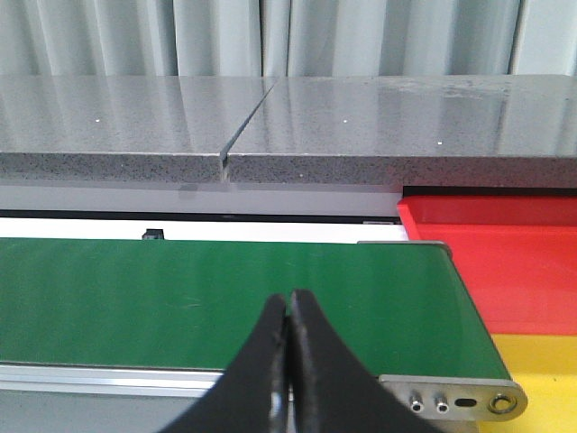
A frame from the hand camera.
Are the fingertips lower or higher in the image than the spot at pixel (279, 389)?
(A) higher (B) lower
(A) higher

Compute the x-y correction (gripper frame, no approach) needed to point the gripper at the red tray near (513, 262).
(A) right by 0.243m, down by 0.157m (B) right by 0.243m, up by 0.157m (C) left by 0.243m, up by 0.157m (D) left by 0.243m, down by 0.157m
(A) right by 0.243m, down by 0.157m

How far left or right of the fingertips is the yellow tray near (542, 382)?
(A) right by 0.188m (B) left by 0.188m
(A) right by 0.188m

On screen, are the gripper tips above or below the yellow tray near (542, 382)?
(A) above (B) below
(A) above

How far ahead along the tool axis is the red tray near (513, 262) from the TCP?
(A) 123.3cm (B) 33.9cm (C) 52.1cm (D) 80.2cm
(B) 33.9cm

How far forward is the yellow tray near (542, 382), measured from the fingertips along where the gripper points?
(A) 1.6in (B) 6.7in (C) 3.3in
(B) 6.7in

